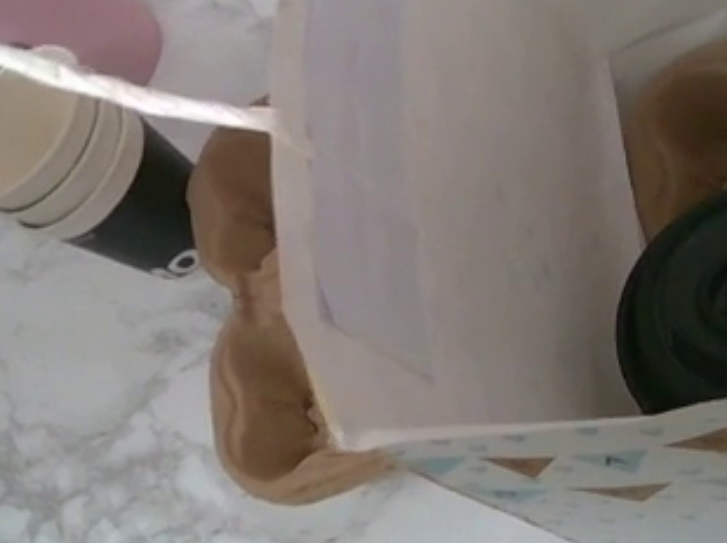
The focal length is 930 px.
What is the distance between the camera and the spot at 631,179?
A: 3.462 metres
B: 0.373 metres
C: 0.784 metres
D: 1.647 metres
B
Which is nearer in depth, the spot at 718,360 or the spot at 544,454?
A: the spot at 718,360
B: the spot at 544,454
B
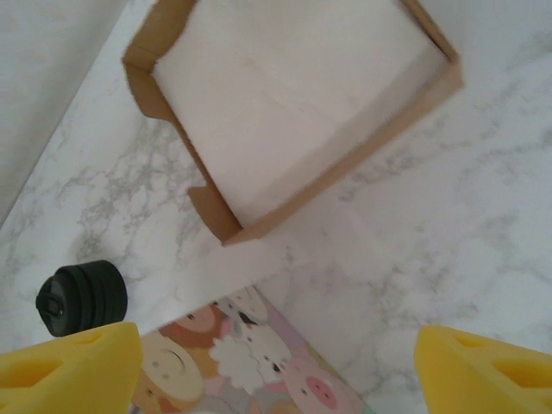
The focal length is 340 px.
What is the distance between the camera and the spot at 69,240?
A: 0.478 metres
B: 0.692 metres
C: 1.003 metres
A
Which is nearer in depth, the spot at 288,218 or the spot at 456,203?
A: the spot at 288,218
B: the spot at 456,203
B
